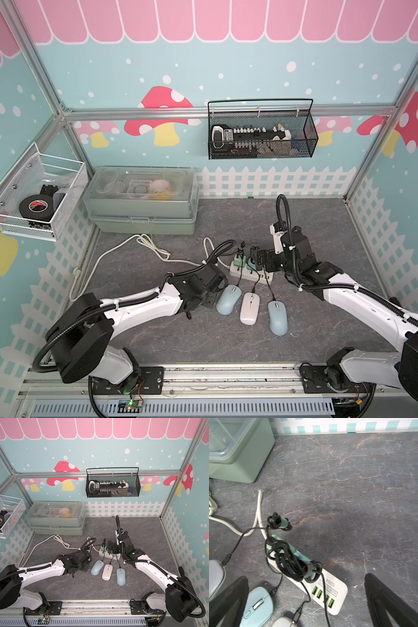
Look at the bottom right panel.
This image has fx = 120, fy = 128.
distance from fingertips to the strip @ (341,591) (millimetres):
134
